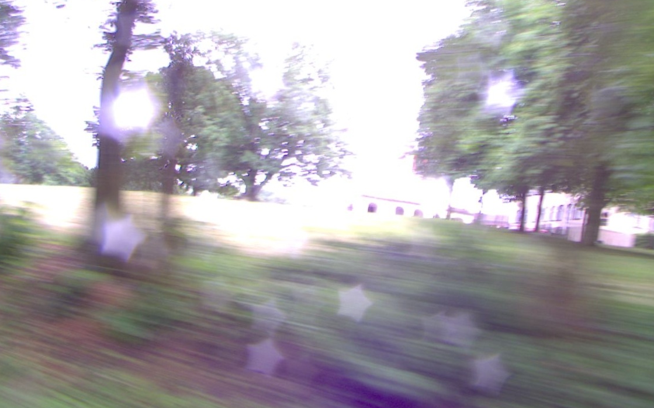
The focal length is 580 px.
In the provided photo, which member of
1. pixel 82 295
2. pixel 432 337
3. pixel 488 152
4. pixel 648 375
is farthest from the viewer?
pixel 488 152

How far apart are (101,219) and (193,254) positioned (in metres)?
1.40

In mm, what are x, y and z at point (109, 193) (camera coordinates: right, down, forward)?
(-2308, -97, 6374)

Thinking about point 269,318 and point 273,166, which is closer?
point 269,318

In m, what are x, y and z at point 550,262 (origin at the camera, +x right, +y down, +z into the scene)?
(1.82, 0.45, 4.55)

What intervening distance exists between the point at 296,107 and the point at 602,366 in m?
65.1

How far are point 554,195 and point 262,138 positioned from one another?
6749cm

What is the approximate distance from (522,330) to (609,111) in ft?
6.36

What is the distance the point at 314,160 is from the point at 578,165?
7068 cm

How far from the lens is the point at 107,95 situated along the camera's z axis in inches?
247

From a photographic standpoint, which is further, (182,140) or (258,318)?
(182,140)

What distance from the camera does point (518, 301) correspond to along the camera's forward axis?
17.1 ft

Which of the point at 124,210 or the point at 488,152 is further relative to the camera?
the point at 488,152

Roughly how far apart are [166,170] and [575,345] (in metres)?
4.31

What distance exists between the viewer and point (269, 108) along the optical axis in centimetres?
7179

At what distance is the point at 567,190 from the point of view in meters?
4.59

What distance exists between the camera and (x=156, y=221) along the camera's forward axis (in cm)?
617

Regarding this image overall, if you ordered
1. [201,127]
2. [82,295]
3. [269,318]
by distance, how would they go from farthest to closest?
[201,127], [82,295], [269,318]

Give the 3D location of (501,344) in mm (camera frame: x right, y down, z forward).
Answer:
(1415, 1097, 4520)

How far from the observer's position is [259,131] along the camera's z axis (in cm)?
7095

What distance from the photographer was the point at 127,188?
254 inches

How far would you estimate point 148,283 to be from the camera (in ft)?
19.9

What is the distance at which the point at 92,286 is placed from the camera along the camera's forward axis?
6.67m
